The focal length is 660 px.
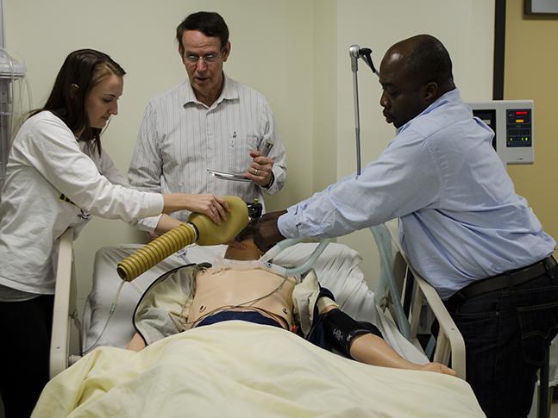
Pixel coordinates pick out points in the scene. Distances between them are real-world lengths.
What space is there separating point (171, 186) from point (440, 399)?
1.62m

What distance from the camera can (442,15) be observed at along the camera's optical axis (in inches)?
114

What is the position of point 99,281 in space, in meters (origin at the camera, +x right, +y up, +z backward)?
(-0.64, -0.26, -2.37)

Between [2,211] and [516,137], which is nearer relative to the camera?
[2,211]

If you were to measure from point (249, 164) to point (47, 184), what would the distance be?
1.01m

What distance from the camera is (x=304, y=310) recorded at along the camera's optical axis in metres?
2.20

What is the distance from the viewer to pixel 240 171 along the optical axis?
2813 mm

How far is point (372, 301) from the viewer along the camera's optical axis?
7.87ft

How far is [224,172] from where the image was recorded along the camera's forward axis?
279 cm

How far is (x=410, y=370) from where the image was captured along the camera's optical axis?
171 cm

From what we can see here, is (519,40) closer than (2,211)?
No

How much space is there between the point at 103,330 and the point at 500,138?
5.29 feet

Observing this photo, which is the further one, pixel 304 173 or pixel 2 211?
pixel 304 173

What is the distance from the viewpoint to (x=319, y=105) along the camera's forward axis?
3.13 m

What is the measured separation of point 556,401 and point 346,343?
1905mm

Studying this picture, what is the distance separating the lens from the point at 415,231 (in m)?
2.01

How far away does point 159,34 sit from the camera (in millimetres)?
2959

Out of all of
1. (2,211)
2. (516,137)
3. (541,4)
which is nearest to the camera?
(2,211)

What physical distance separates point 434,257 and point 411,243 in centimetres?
9

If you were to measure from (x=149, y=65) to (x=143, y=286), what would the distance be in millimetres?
1079

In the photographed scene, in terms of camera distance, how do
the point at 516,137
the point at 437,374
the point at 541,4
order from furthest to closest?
the point at 541,4, the point at 516,137, the point at 437,374

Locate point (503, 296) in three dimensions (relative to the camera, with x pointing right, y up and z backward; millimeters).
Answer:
(642, -252, -1893)

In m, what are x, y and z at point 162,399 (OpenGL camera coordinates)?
(-0.25, -0.41, -1.42)
